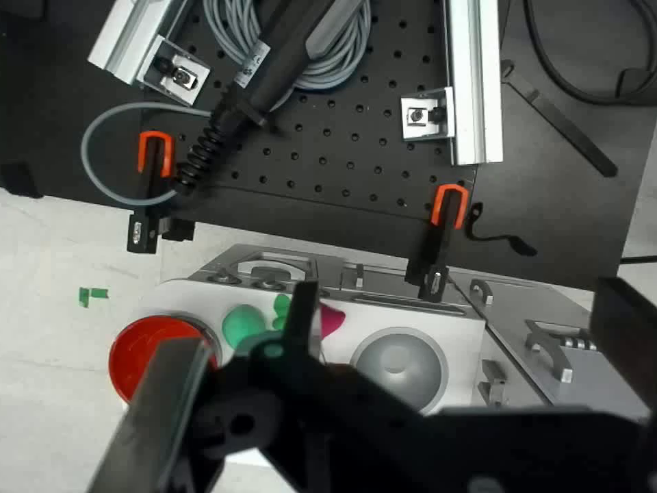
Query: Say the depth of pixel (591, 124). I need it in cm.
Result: 43.6 cm or so.
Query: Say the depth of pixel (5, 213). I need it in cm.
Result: 133.0 cm or so.
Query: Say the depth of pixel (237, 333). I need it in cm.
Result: 76.6 cm or so.
